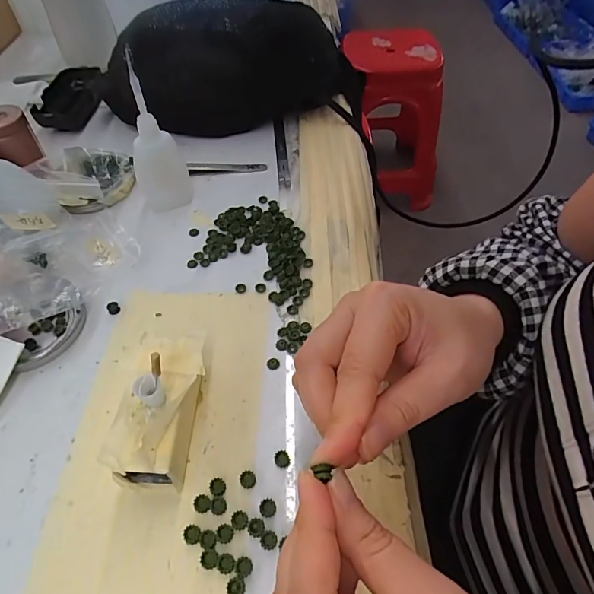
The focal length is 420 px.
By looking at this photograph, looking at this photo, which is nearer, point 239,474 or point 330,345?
point 330,345

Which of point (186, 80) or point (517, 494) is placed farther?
point (186, 80)

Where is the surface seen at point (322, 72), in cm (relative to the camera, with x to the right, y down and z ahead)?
(2.6, -24.1, 45.7)

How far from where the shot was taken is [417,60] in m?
1.288

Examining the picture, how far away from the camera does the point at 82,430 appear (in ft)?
0.836

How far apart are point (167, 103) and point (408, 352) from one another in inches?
14.44

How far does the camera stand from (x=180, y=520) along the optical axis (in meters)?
0.225

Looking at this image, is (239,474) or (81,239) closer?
(239,474)

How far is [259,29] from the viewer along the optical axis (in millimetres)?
405

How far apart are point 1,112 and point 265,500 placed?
393mm

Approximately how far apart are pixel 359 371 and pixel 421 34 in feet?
4.842

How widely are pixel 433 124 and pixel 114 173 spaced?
1200mm

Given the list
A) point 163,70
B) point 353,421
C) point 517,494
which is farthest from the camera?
point 163,70

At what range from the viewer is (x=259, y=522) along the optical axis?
8.67 inches

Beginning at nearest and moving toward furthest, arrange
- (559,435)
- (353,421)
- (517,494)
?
1. (353,421)
2. (559,435)
3. (517,494)

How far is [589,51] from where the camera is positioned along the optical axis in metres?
2.185

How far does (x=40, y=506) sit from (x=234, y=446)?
0.361 ft

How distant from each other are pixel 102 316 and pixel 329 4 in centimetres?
64.4

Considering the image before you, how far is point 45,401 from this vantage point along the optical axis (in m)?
0.267

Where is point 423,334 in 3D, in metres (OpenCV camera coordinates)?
(0.059, 0.018, 0.203)

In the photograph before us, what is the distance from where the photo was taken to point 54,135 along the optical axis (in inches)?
18.12

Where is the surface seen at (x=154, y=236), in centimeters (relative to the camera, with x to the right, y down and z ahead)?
(-12.0, -5.0, 35.2)

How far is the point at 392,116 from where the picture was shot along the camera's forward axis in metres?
1.586
